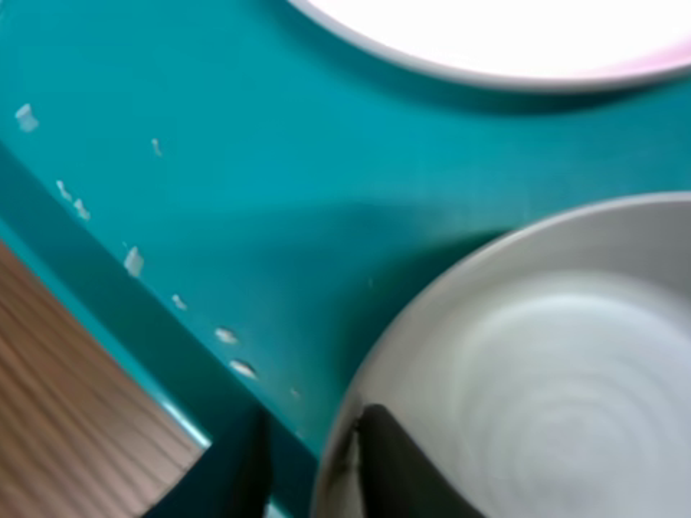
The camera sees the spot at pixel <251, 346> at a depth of 0.131 metres.
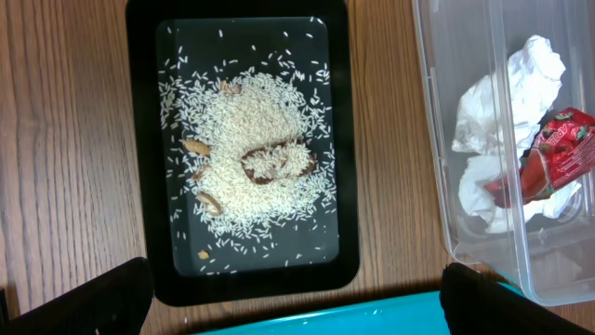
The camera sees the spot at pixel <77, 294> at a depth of 0.067 metres.
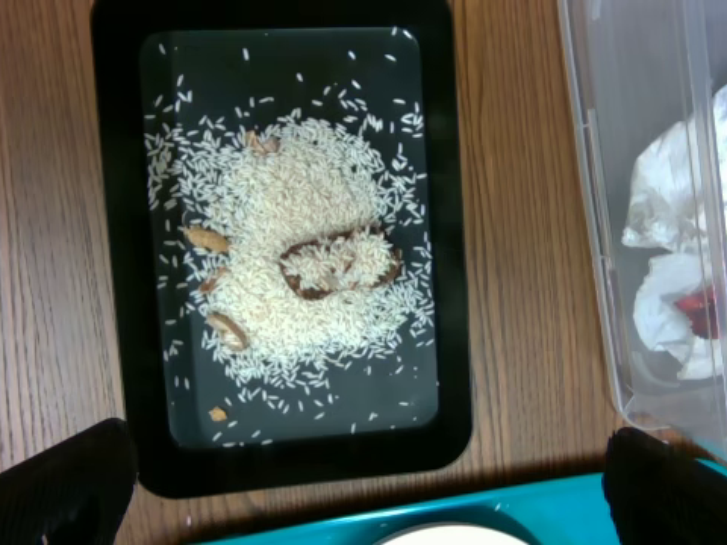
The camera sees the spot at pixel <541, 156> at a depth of 0.315 metres.
